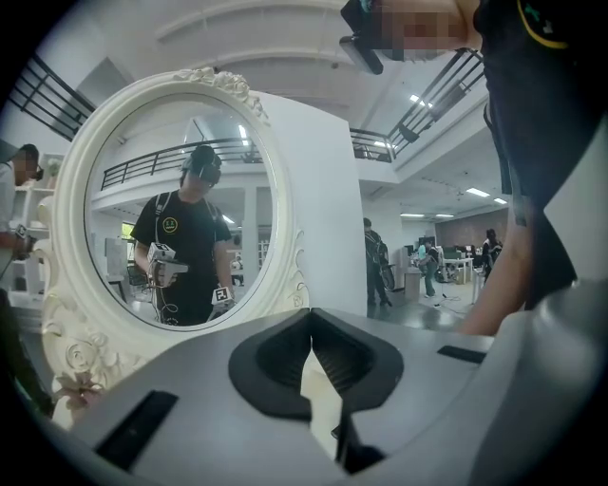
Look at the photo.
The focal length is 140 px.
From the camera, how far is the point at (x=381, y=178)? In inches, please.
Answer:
Estimated at 106.1 in.
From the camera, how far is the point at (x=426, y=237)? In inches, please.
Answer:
Estimated at 160.9 in.
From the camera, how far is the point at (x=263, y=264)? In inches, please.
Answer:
Estimated at 15.8 in.
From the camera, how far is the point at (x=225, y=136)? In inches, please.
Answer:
Estimated at 13.1 in.
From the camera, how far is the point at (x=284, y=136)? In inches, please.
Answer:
Estimated at 29.5 in.
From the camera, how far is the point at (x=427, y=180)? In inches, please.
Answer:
Estimated at 109.7 in.
